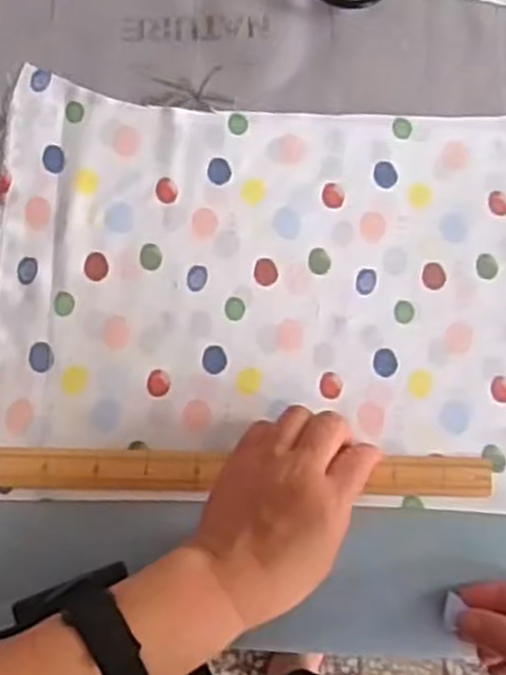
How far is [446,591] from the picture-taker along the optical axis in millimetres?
535

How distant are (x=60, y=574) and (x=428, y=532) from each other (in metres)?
0.247

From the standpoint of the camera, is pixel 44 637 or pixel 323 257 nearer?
pixel 44 637

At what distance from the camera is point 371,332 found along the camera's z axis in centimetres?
55.9

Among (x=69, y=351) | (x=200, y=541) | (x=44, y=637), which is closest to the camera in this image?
(x=44, y=637)

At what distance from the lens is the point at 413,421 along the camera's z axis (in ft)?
1.810

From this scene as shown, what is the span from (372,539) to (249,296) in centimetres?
18.5

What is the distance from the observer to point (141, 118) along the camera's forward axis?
564mm

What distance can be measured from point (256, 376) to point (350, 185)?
0.155m

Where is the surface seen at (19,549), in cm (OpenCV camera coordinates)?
(-15.4, 13.9, 52.0)

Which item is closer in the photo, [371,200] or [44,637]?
[44,637]

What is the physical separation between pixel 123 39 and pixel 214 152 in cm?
11.1

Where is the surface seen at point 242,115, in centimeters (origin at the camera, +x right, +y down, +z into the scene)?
(-0.8, -16.2, 56.9)

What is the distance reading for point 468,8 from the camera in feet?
1.949

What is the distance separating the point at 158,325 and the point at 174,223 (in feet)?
0.242

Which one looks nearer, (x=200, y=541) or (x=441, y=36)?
(x=200, y=541)

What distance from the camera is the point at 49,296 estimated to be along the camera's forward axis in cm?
54.6

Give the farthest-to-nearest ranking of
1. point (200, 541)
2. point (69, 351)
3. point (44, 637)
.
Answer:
point (69, 351)
point (200, 541)
point (44, 637)

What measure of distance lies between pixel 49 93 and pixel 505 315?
14.45 inches

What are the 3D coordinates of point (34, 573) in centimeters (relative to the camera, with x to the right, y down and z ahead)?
(-14.3, 15.4, 51.7)

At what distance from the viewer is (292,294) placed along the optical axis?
0.556 metres

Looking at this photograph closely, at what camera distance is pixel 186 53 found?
573 millimetres

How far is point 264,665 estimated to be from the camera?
1.316 metres
